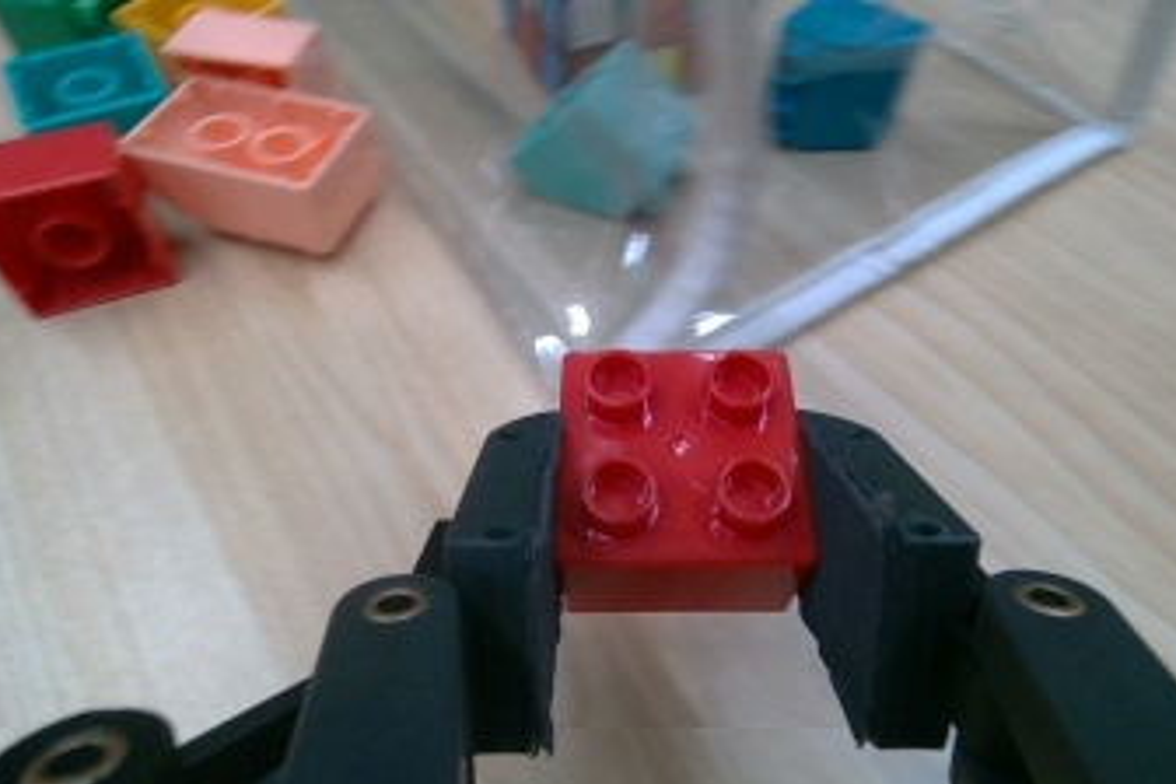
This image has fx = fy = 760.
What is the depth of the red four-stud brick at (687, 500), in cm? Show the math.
Actual span ≈ 3.5 cm
Opposite edges: (687, 351), (687, 610)
Apparent span = 610 - 351 = 259 px
Depth = focal length · actual span / apparent span = 760 · 3.5 / 259 = 10.3 cm
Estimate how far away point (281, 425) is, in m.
0.16
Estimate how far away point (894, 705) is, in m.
0.07
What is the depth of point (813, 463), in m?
0.09
